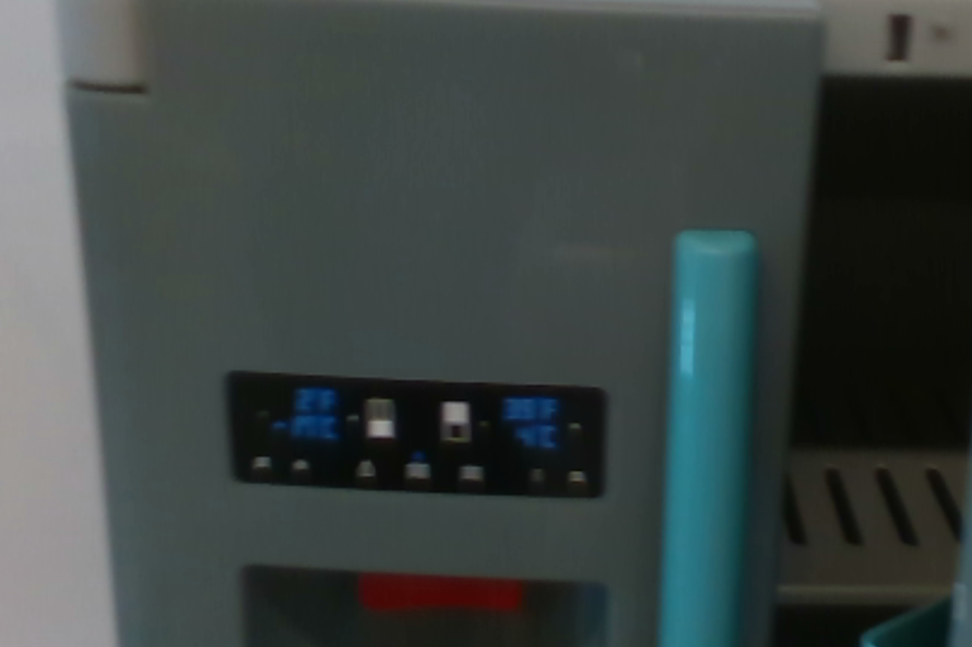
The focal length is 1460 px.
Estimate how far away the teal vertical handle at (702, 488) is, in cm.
34.4
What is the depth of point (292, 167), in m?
0.312
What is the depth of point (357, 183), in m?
0.314
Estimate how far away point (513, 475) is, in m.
0.339
